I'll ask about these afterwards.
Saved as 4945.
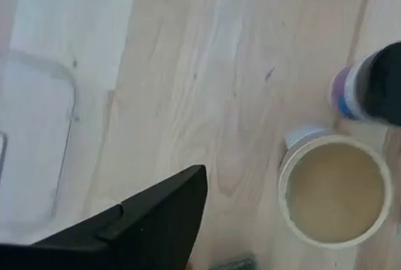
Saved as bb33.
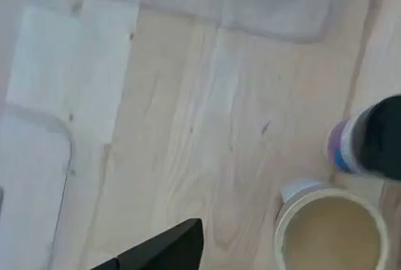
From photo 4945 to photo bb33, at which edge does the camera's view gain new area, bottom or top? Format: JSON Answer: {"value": "top"}
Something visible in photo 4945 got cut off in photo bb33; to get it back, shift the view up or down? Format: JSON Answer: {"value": "down"}
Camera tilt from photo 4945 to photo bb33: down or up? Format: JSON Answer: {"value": "up"}
